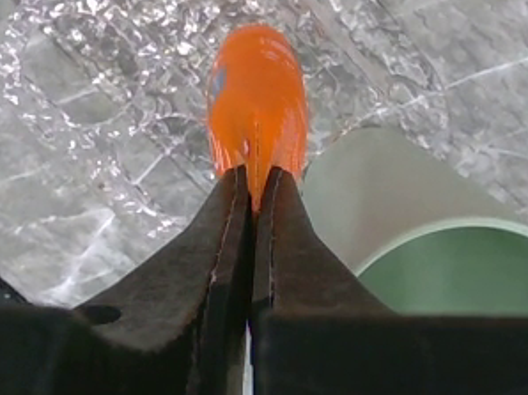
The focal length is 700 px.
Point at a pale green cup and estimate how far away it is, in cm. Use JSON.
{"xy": [433, 211], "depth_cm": 20.3}
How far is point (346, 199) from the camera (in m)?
0.24
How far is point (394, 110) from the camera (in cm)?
32.3
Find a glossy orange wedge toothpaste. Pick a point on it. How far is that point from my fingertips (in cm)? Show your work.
Where the fingertips would meet: pixel (257, 187), depth ≈ 14.9 cm
Glossy orange wedge toothpaste: pixel (259, 108), depth ≈ 16.4 cm
Forward = object depth − fingertip depth = 16.4 − 14.9 = 1.5 cm
Right of the fingertips ≈ 0.0 cm
Down from the fingertips ≈ -1.6 cm
Total distance = √(forward² + right² + down²) = √(1.5² + 0.0² + (-1.6)²) = 2.2 cm
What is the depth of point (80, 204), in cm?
32.2
